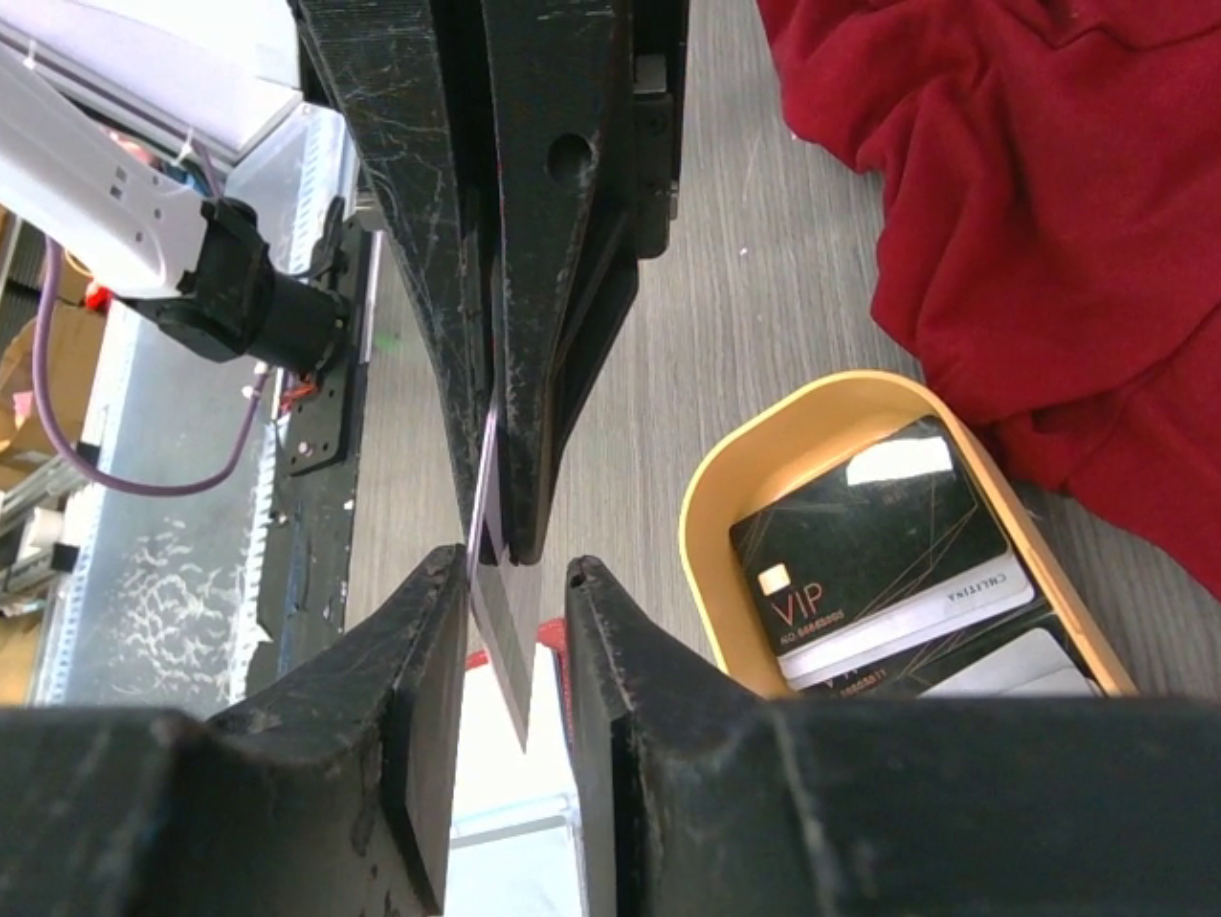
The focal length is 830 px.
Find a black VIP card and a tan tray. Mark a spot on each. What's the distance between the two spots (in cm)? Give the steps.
Black VIP card: pixel (883, 527), depth ≈ 28.0 cm
Tan tray: pixel (854, 406), depth ≈ 28.4 cm
Offset across the image ≈ 4.2 cm
Depth offset = 28.4 − 28.0 = 0.4 cm
Distance = √(offset across the image² + depth offset²) = √(4.2² + 0.4²) = 4.2 cm
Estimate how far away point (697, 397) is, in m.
0.369
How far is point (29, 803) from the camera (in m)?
0.032
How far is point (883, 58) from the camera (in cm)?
31.0
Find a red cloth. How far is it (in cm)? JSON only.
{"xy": [1107, 138], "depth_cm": 25.0}
